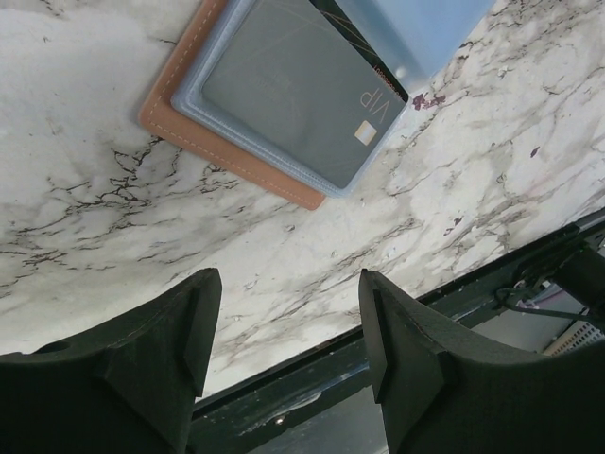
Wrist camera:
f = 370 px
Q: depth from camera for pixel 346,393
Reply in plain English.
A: Pixel 346,393 lies at roughly 43.4 cm from the camera.
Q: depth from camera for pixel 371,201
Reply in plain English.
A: Pixel 371,201 lies at roughly 23.3 cm from the camera.
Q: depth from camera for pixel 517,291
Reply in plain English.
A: Pixel 517,291 lies at roughly 47.1 cm from the camera.
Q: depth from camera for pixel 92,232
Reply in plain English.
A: Pixel 92,232 lies at roughly 15.6 cm from the camera.
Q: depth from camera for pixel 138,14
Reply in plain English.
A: Pixel 138,14 lies at roughly 11.6 cm from the camera.
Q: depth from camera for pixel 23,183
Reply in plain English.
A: Pixel 23,183 lies at roughly 13.1 cm from the camera.
